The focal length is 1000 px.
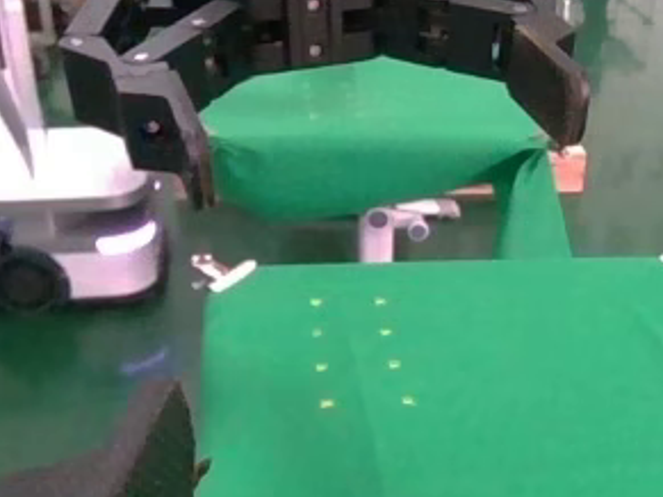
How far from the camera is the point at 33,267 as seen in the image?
198.0 cm

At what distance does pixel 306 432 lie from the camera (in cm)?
86.3

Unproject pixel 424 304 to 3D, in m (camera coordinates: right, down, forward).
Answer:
(0.100, 0.060, 1.038)

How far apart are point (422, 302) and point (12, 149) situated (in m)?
1.162

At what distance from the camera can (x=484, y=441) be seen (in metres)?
0.837

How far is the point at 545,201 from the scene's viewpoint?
1467mm

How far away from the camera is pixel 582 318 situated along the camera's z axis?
100.0cm

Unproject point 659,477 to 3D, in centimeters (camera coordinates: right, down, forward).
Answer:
(27.1, 18.8, 78.2)

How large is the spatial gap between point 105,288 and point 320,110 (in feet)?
2.408

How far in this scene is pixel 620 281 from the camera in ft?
3.459

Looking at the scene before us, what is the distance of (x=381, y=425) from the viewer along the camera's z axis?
866mm

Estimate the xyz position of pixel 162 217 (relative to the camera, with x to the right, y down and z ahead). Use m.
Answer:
(-0.374, -0.064, 2.332)

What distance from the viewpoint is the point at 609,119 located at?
2931mm

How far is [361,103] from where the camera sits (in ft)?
5.090

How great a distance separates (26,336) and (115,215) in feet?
0.941
